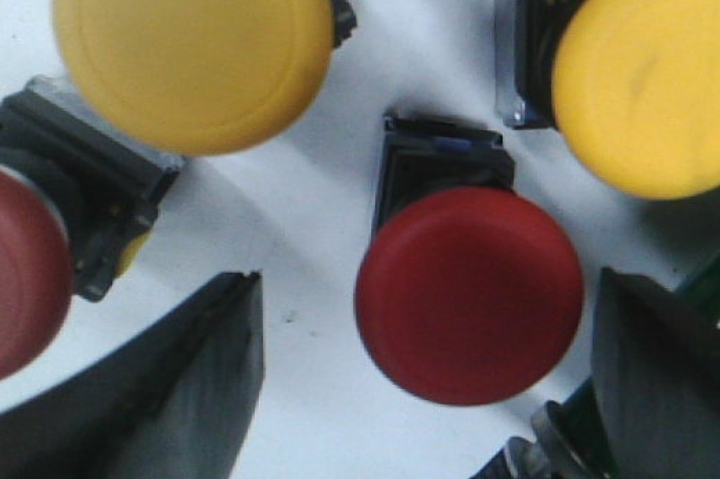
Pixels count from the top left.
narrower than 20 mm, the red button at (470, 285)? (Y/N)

N

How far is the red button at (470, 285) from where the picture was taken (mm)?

The depth is 110 mm.

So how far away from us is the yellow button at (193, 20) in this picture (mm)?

About 96 mm.

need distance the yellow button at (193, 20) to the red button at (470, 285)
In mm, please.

Around 58 mm.

